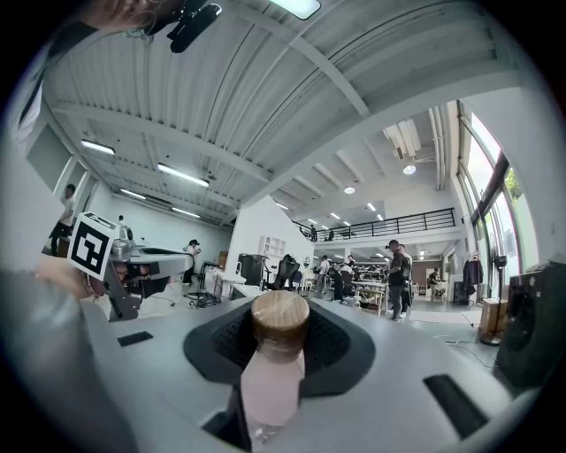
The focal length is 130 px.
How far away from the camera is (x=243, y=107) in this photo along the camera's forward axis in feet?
4.223

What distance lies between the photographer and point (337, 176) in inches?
284.48

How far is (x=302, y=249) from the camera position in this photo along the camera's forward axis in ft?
19.518

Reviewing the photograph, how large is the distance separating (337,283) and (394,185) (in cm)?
591.3

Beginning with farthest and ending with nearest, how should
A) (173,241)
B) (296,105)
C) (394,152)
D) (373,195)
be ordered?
(373,195), (173,241), (394,152), (296,105)

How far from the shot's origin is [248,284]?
9.965 feet

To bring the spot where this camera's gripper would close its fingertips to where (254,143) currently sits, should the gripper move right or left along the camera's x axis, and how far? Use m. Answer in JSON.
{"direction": "left", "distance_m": 0.463}

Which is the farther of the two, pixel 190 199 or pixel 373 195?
pixel 373 195

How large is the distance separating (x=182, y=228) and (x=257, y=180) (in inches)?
166.11

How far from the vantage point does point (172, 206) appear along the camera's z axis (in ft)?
14.545

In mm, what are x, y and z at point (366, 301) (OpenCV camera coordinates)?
(1323, 1165, 1790)

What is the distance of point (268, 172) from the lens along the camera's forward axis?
2.482 m

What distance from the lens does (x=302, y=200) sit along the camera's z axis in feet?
32.108

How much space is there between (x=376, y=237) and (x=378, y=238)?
0.140 meters

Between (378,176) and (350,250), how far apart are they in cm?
446.7

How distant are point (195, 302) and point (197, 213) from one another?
3878 mm

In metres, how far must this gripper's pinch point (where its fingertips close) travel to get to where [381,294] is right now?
2.212

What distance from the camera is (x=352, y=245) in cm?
669.6

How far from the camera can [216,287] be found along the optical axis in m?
2.768

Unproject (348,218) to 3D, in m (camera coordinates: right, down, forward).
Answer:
(4.639, -0.764, 8.999)

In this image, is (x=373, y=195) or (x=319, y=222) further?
(x=319, y=222)

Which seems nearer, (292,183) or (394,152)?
(394,152)

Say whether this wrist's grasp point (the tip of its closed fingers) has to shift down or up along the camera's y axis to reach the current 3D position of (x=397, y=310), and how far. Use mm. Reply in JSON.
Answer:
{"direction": "down", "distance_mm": 1428}

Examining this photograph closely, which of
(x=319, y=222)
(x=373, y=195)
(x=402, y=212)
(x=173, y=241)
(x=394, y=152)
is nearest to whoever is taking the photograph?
(x=394, y=152)

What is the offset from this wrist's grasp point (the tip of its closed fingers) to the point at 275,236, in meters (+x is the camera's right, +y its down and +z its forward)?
(-0.320, 0.249, 4.913)

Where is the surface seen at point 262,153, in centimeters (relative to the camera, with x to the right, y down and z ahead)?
(-36.9, -127.0, 206.0)

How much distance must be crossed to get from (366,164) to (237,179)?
633.7cm
